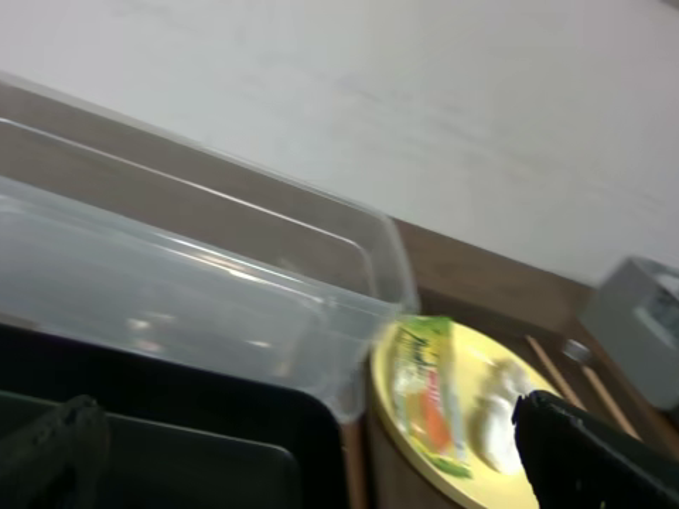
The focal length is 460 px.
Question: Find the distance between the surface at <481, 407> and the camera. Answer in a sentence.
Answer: The surface at <481, 407> sits about 37.1 centimeters away.

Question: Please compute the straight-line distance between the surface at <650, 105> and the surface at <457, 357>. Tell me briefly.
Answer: About 42.7 centimeters apart.

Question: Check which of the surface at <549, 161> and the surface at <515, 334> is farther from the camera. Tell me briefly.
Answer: Probably the surface at <549, 161>.

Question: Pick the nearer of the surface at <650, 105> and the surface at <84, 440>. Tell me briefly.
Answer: Looks like the surface at <84, 440>.

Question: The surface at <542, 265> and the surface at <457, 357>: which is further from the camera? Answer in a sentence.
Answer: The surface at <542, 265>, it's more distant.

